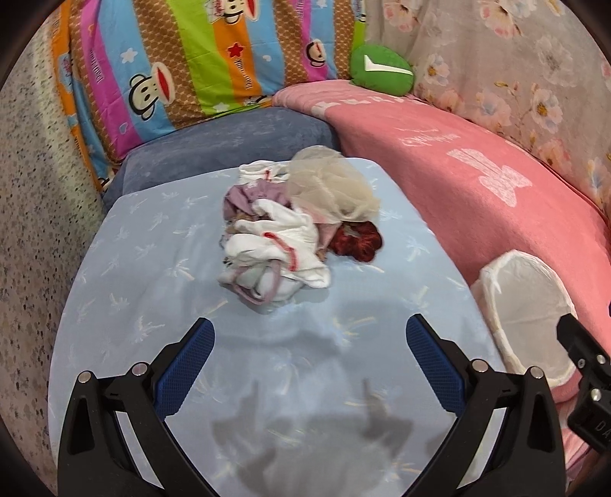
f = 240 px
**What is the Euclidean distance between the blue-grey cushion at pixel x=229, y=142 and the light blue cloth-covered table at pixel x=160, y=268? Reply in plain English.**
Taking depth into account, the blue-grey cushion at pixel x=229, y=142 and the light blue cloth-covered table at pixel x=160, y=268 are 49.1 centimetres apart.

**What's the camera's distance to the dark red scrunchie at pixel x=359, y=239? Reply in plain English.**
From the lens, the dark red scrunchie at pixel x=359, y=239 is about 30.7 centimetres away.

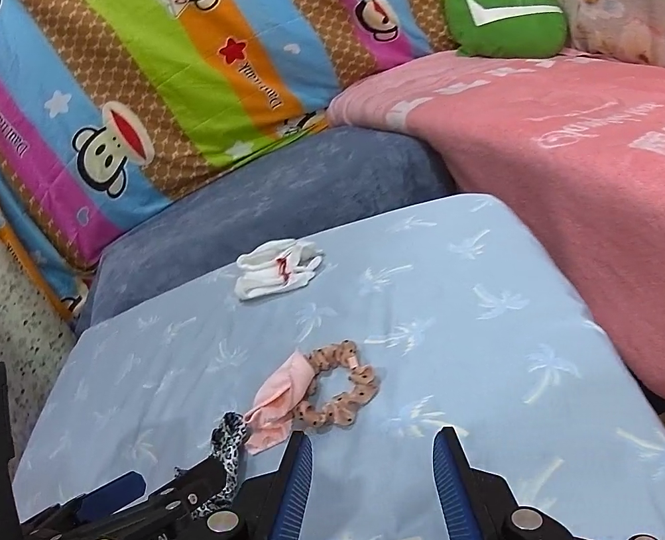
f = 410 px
**What is the Euclidean distance between pixel x=506, y=140 and the pink scrap at pixel x=278, y=400? Reply in plain English.**
Taking depth into account, pixel x=506, y=140 and the pink scrap at pixel x=278, y=400 are 44.4 centimetres apart.

**What's the camera's distance to pixel x=238, y=393? Reply in plain English.**
From the lens, pixel x=238, y=393 is about 33.8 centimetres away.

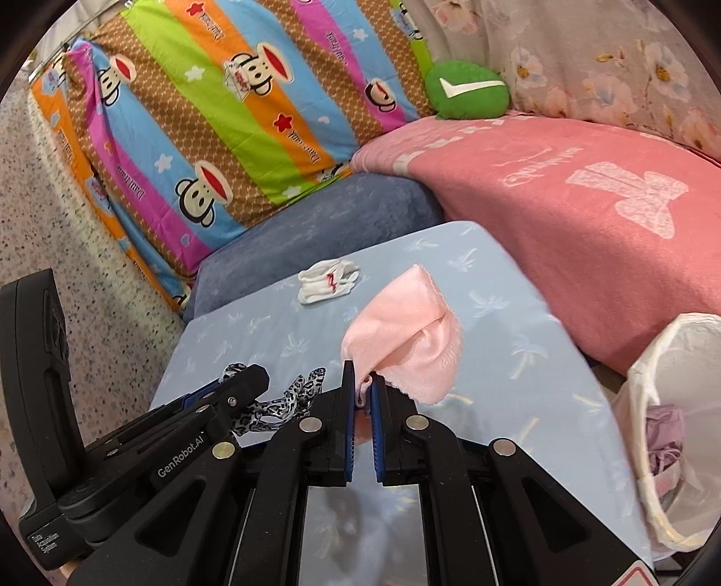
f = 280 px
**What is the Euclidean distance between pixel x=384, y=226 and pixel x=512, y=100? Reply in plain English.**
Taking depth into account, pixel x=384, y=226 and pixel x=512, y=100 are 85.9 centimetres apart.

**What's the camera's distance to pixel x=244, y=207? Reply in plain English.**
From the lens, pixel x=244, y=207 is about 86.0 centimetres away.

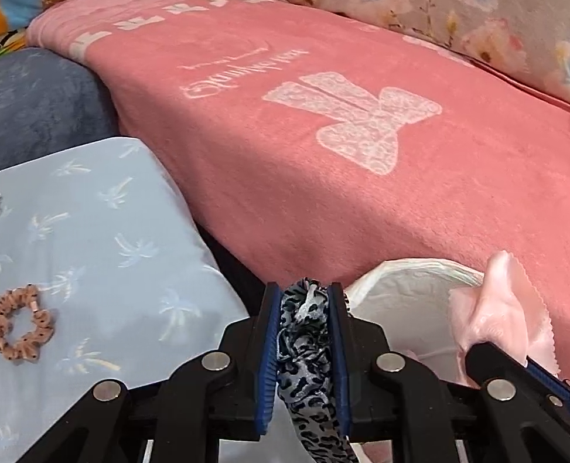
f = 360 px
**What is the Euclidean distance between the spotted brown scrunchie at pixel x=21, y=325 and the pink blanket at pixel x=475, y=181? Reply in plain English.**
Taking depth into account, the spotted brown scrunchie at pixel x=21, y=325 and the pink blanket at pixel x=475, y=181 are 54.6 centimetres apart.

**What's the camera's distance to pixel x=533, y=112? Reply in plain English.**
From the lens, pixel x=533, y=112 is about 61.7 centimetres away.

